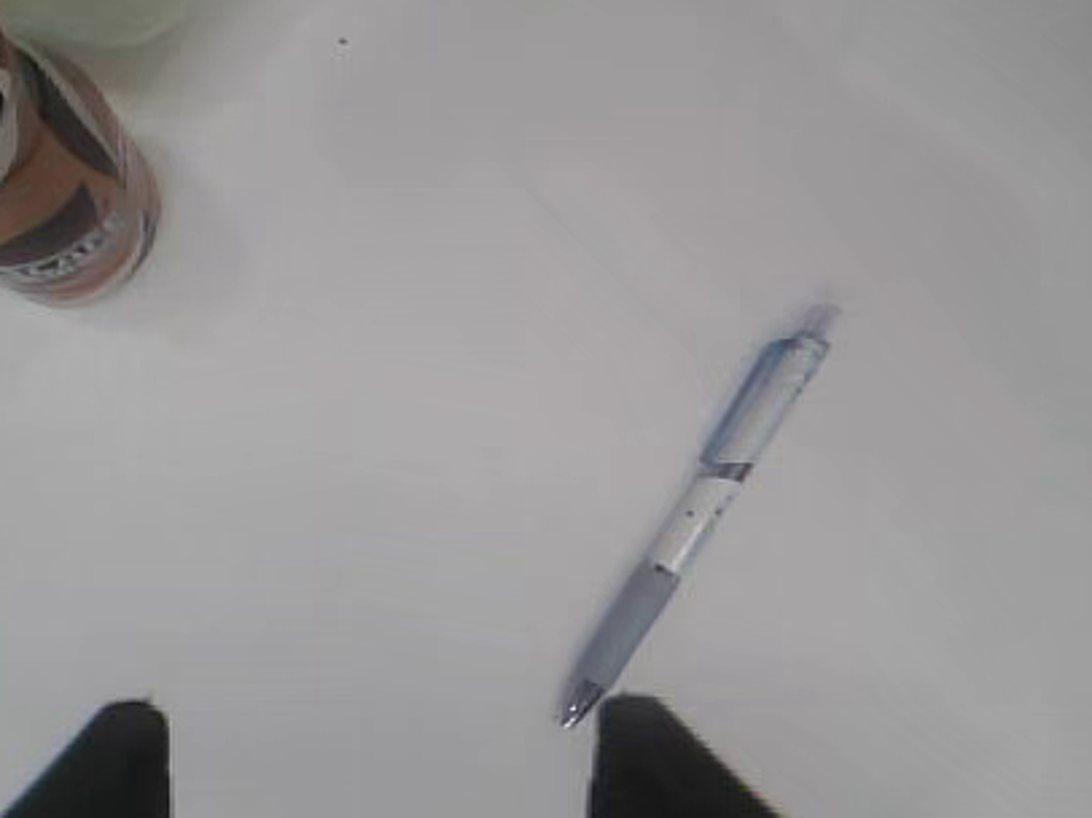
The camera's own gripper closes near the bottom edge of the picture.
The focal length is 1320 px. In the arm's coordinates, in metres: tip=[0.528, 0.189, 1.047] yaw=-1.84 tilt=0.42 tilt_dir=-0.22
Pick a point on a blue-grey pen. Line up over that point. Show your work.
Blue-grey pen: pixel (786, 367)
Where the gripper would land: (388, 603)
Offset right in the picture ≈ 0.119 m
Offset up in the picture ≈ 0.072 m
Picture right, in the arm's axes = (cos(yaw), sin(yaw)) = (cos(-1.84), sin(-1.84)) = (-0.266, -0.964)
Picture up, in the arm's axes = (-sin(yaw), cos(yaw)) = (0.964, -0.266)
Move = offset right × picture right + offset up × picture up = 0.119 × (-0.266, -0.964) + 0.072 × (0.964, -0.266) = (0.038, -0.134) m
New position = tip + move = (0.528, 0.189) + (0.038, -0.134) = (0.566, 0.055) m
Length of the move = √(0.038² + (-0.134)²) = 0.139 m
Already lined up (within 0.02 m)? 0.139 ≥ 0.02, so no
